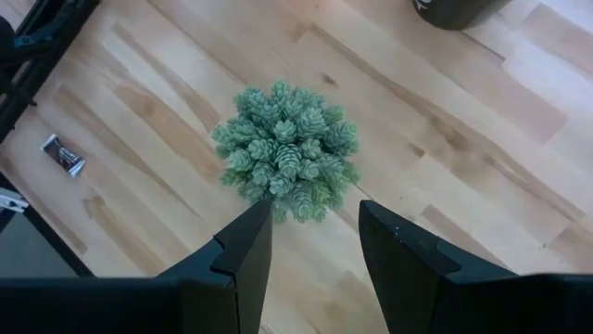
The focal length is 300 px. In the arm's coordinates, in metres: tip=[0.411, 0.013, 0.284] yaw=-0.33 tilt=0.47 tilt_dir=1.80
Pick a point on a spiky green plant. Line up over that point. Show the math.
Spiky green plant: at (288, 153)
Going straight down, the gripper lands at: (362, 188)
Error right in the picture ≈ -0.057 m
Error up in the picture ≈ 0.036 m
Picture right, in the arm's axes = (cos(yaw), sin(yaw)) = (cos(-0.33), sin(-0.33)) = (0.946, -0.324)
Picture up, in the arm's axes = (-sin(yaw), cos(yaw)) = (0.324, 0.946)
Move = error right * picture right + error up * picture up = -0.057 * (0.946, -0.324) + 0.036 * (0.324, 0.946) = (-0.042, 0.053) m
New position = tip + move = (0.411, 0.013) + (-0.042, 0.053) = (0.369, 0.066) m
Distance to move = sqrt((-0.042)^2 + 0.053^2) = 0.068 m
Lined up to begin with (within 0.02 m)? 0.068 >= 0.02, so no
